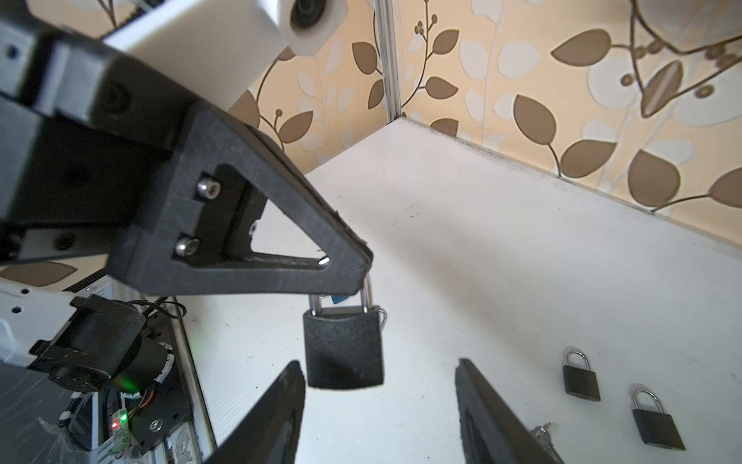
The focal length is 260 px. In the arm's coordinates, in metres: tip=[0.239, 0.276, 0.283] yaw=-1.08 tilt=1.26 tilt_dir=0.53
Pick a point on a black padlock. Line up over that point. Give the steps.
Black padlock: at (341, 331)
Where the gripper would land: (379, 380)
Offset right in the image ~ -0.013 m
Offset up in the image ~ 0.014 m
Image right, in the arm's axes = (cos(yaw), sin(yaw)) = (cos(-1.08), sin(-1.08)) = (0.471, -0.882)
Image up, in the arm's axes = (-sin(yaw), cos(yaw)) = (0.882, 0.471)
Move = offset right * image right + offset up * image up = -0.013 * (0.471, -0.882) + 0.014 * (0.882, 0.471) = (0.006, 0.018) m
Target = tip + move = (0.239, 0.276) + (0.006, 0.018) = (0.245, 0.294) m
Length of the move = sqrt(0.006**2 + 0.018**2) = 0.019 m
Lined up already (within 0.02 m)? 0.019 < 0.02, so yes
